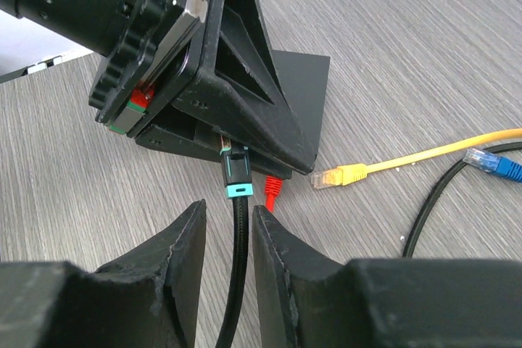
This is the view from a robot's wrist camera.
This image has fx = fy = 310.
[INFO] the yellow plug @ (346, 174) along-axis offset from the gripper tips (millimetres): 69
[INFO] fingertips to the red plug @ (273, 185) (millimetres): 93
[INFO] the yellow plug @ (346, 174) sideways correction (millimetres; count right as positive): 90
